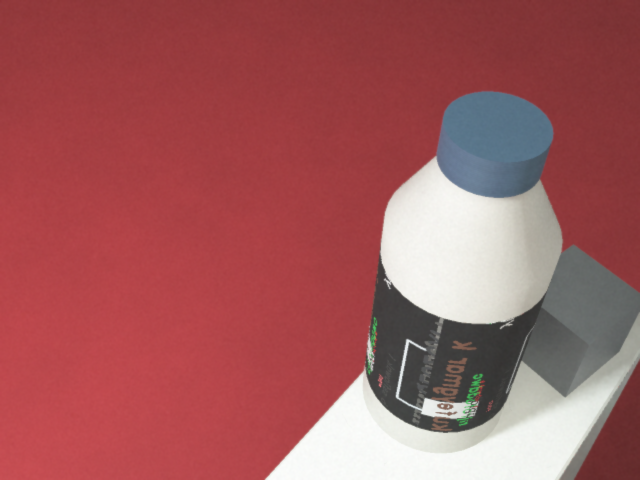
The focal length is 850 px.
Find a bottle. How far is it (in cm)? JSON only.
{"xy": [462, 276], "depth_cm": 24.1}
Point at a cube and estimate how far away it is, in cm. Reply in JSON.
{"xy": [580, 321], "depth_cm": 31.0}
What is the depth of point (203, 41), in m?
0.84
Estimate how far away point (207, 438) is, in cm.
54.4
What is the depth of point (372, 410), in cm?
31.6
